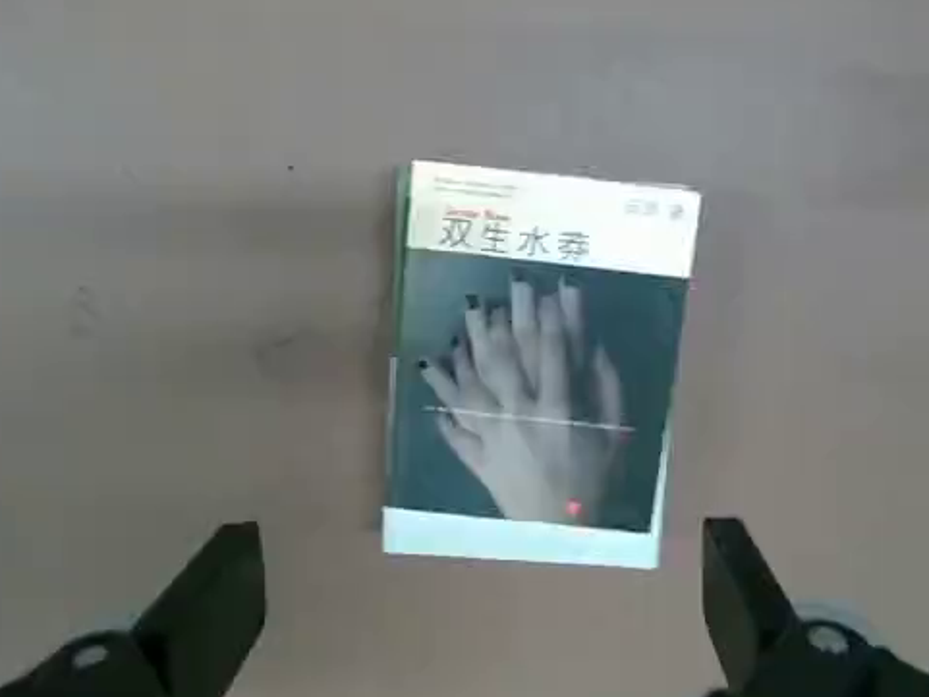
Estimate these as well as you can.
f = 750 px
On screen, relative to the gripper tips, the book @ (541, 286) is higher.
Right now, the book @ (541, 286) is 11.2 inches from the gripper tips.
